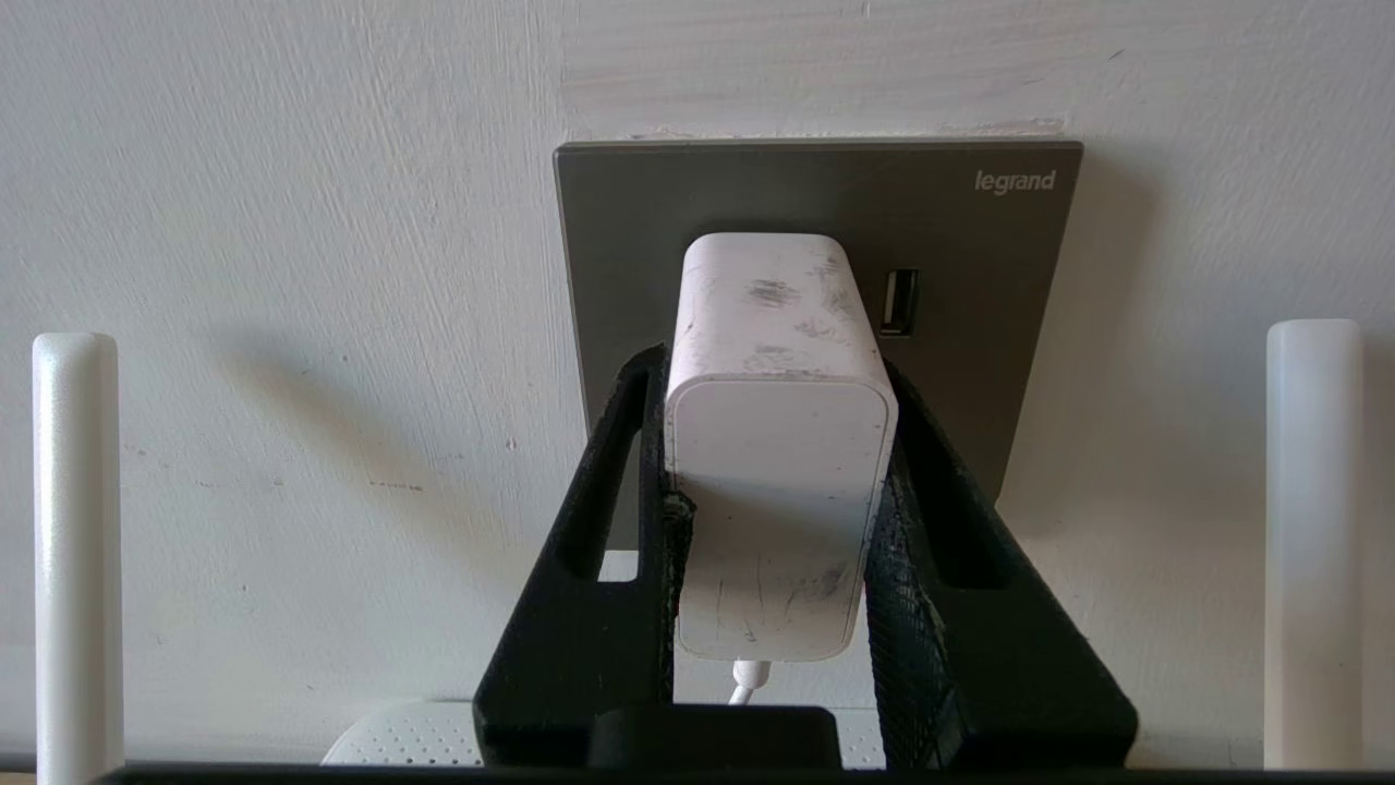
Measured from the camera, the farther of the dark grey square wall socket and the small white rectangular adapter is the dark grey square wall socket.
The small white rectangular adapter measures 1.1 inches across.
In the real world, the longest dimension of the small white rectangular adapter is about 2.5 inches.
